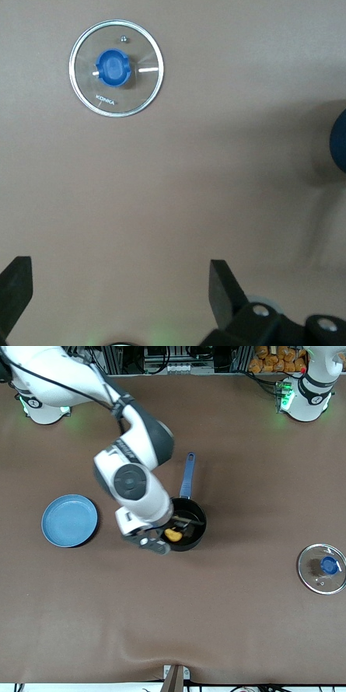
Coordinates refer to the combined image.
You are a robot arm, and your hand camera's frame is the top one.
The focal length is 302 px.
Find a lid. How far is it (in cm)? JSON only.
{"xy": [116, 68], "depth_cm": 50.6}
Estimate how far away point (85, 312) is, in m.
0.670
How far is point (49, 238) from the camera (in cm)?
63.3
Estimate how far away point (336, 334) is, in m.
0.091
